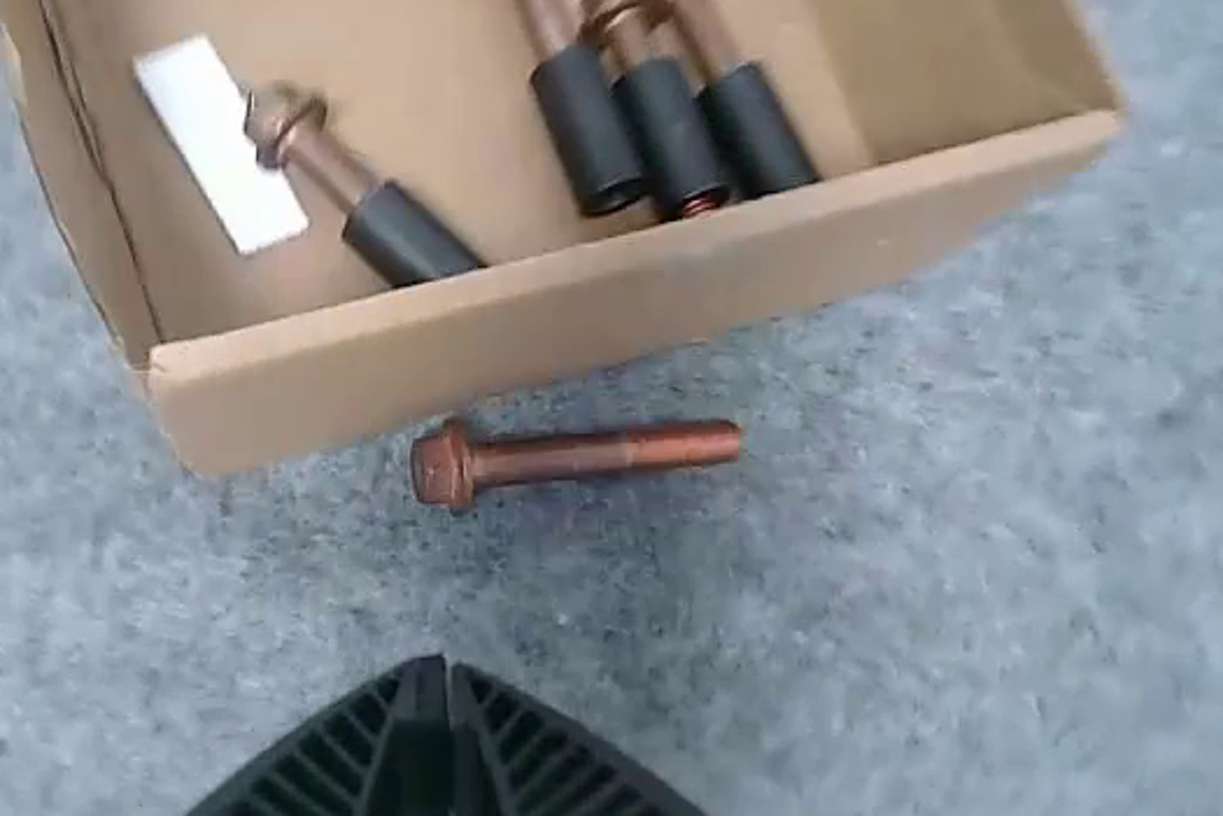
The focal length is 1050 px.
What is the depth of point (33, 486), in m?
0.216
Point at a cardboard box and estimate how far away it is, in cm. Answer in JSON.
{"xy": [585, 325], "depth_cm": 20.2}
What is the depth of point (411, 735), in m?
0.114
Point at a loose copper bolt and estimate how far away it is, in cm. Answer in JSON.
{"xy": [574, 453], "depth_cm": 22.9}
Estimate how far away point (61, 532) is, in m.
0.215
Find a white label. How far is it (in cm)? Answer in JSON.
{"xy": [217, 113], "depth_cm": 23.7}
